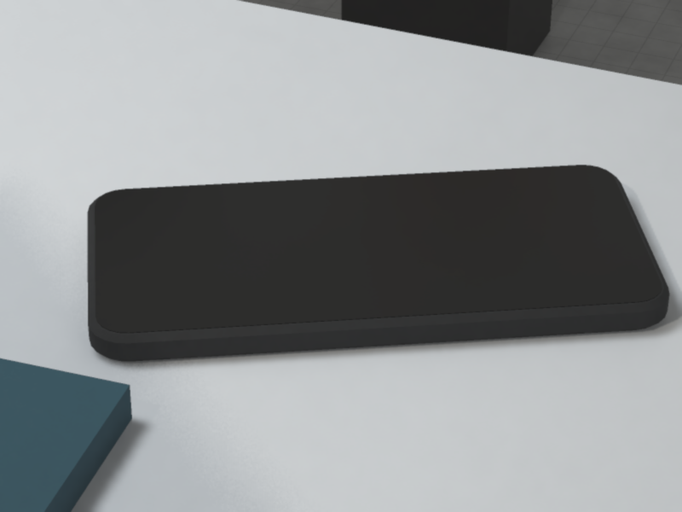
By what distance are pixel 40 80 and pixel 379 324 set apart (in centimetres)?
16.9

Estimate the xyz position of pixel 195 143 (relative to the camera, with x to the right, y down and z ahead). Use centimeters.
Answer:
(-4.2, -3.2, 54.0)

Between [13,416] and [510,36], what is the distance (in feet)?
5.653

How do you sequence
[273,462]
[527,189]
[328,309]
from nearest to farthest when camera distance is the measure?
[273,462], [328,309], [527,189]

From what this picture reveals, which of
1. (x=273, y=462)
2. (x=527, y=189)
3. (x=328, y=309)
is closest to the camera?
(x=273, y=462)

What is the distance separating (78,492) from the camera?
16.16 inches

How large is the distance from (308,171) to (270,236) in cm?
4.8

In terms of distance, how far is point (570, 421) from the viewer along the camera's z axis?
435mm

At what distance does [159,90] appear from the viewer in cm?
56.6

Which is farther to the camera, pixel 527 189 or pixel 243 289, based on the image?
pixel 527 189

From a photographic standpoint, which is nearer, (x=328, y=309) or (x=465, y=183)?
(x=328, y=309)

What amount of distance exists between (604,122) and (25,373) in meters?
0.202

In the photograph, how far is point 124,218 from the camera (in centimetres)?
49.1

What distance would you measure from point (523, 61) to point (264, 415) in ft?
0.626

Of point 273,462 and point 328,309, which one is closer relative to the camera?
point 273,462

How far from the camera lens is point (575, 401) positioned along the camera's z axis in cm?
44.1

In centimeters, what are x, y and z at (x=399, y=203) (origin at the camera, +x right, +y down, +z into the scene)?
(1.5, -1.4, 49.8)

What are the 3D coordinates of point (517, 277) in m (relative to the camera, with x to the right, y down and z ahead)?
(0.044, 0.005, 0.469)

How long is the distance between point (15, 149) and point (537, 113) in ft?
0.499

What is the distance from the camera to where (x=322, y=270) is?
472 millimetres

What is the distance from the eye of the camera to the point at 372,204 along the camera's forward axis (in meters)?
0.497

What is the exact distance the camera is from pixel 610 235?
0.486 meters

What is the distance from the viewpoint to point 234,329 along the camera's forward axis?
0.451 meters
